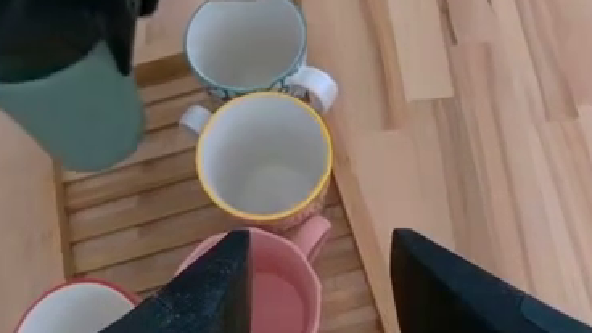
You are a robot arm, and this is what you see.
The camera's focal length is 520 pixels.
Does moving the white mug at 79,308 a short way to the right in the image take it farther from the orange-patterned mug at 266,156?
no
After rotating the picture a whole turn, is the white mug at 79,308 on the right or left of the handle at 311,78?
left
